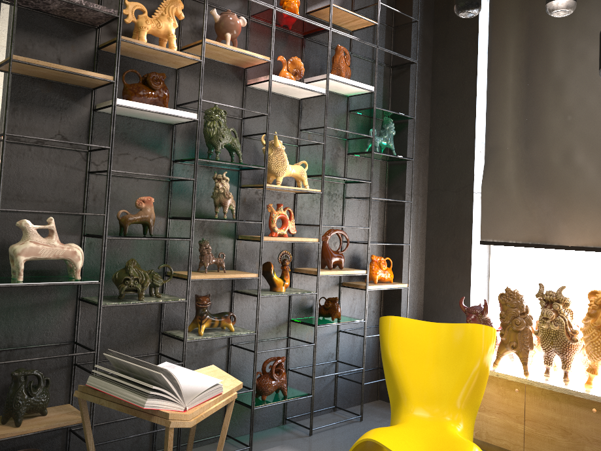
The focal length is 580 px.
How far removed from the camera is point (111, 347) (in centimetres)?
323

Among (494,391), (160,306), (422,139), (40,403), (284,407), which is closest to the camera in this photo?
(40,403)

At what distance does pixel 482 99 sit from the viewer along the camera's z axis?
4.58 meters

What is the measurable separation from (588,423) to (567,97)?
213 cm

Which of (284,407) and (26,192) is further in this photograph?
(284,407)

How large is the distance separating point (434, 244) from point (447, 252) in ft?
0.46

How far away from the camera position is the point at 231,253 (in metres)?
3.75

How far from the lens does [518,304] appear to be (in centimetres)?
357

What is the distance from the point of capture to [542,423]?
348cm

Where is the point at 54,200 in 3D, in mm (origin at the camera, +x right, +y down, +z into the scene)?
(-1265, -129, 2989)

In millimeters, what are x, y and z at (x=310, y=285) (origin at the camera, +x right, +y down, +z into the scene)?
(76, 434, 4231)

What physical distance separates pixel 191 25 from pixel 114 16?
69cm

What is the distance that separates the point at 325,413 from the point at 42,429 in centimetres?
217

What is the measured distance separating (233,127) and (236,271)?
0.93 metres

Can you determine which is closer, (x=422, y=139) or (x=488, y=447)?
(x=488, y=447)

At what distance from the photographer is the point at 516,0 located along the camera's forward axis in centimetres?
430

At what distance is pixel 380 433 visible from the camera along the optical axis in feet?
9.15

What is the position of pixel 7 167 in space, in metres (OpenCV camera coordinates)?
(-1.43, -0.28, 2.83)

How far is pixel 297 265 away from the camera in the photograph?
13.6 ft

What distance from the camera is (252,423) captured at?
3.57m

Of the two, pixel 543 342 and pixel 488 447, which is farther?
pixel 488 447

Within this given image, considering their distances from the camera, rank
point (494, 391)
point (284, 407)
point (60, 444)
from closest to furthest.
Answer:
point (60, 444) → point (494, 391) → point (284, 407)

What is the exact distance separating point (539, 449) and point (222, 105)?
9.02 feet
